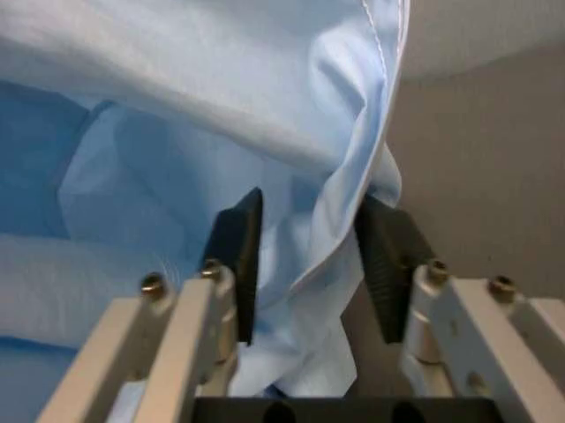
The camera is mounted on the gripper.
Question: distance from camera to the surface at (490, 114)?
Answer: Its depth is about 31.6 cm.

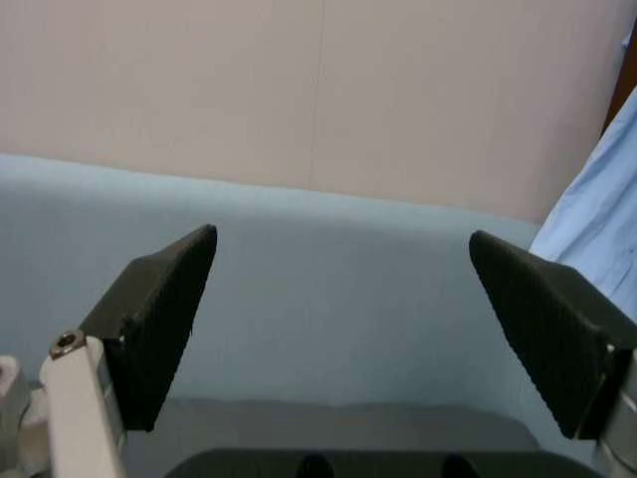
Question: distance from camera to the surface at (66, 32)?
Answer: Its depth is about 66.3 cm.

